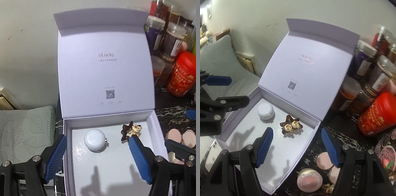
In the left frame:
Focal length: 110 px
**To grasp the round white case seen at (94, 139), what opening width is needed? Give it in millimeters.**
50 mm

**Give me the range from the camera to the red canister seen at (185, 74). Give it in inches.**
10.5 in

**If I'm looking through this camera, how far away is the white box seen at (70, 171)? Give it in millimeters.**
223 mm

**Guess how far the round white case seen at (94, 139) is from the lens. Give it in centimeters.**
24.5 cm

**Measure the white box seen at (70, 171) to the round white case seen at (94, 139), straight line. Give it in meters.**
0.097 m

